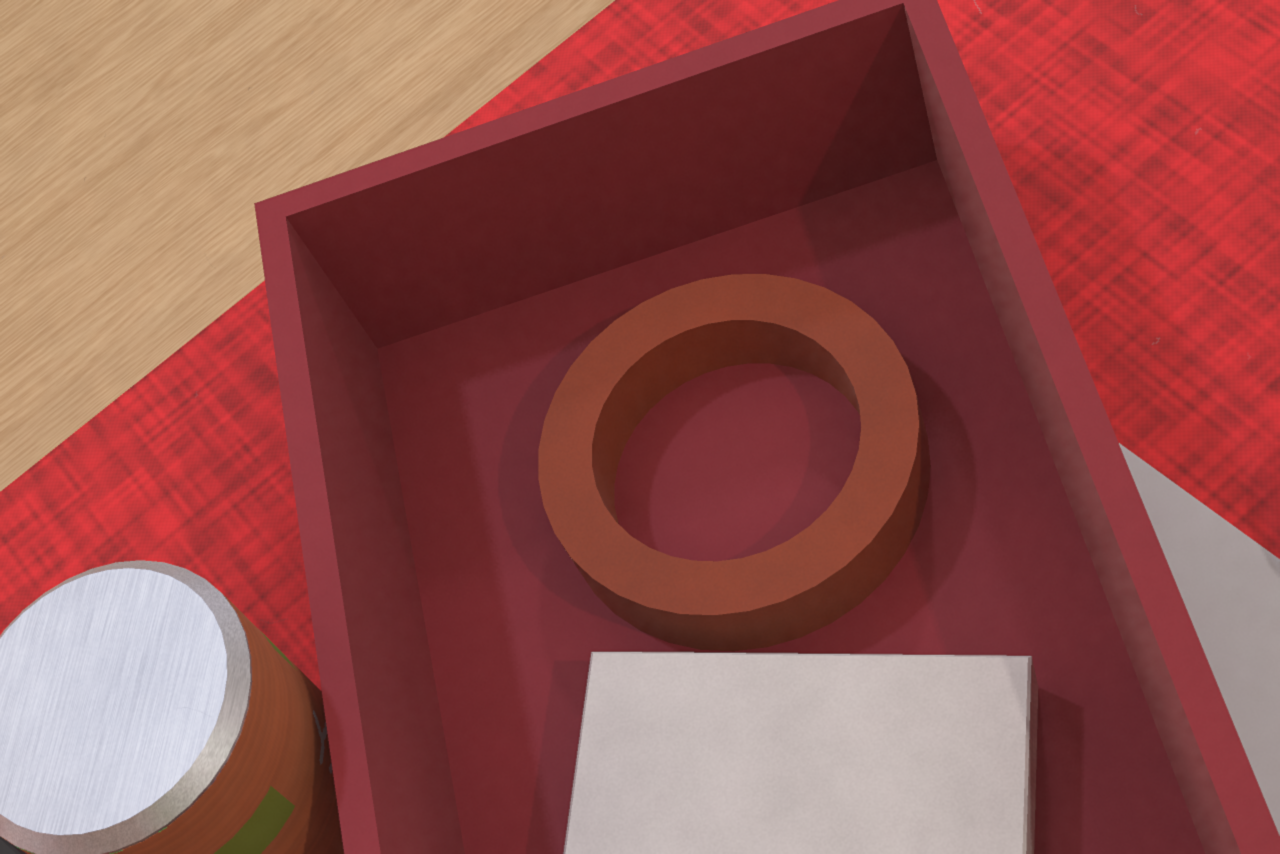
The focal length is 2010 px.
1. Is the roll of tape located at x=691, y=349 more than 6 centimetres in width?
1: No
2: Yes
2
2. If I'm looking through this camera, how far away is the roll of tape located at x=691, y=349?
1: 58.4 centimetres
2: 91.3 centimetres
1
